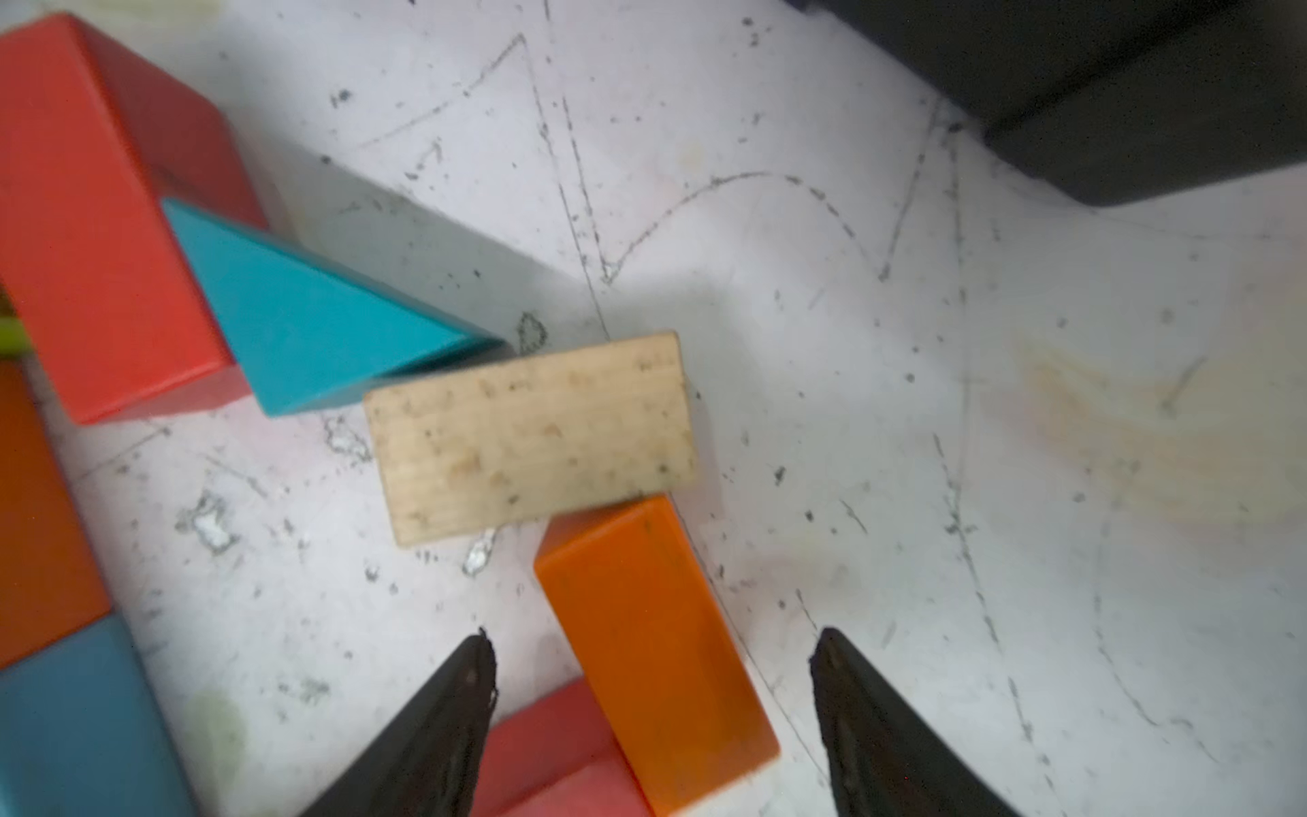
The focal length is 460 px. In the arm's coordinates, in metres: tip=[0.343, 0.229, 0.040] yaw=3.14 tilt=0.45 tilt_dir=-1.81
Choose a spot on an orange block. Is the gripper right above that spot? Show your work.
Orange block: pixel (621, 566)
Going straight down, the gripper lands at: (650, 663)
Gap right in the image ≈ -0.006 m
Gap up in the image ≈ 0.020 m
Image right, in the arm's axes = (cos(yaw), sin(yaw)) = (cos(3.14), sin(3.14)) = (-1.000, 0.002)
Image up, in the arm's axes = (-sin(yaw), cos(yaw)) = (-0.002, -1.000)
Move = gap right × image right + gap up × image up = -0.006 × (-1.000, 0.002) + 0.020 × (-0.002, -1.000) = (0.006, -0.020) m
Target = tip + move = (0.343, 0.229) + (0.006, -0.020) = (0.349, 0.209) m
Length of the move = √(0.006² + (-0.020)²) = 0.021 m
Lined up (within 0.02 m)? 0.021 ≥ 0.02, so no
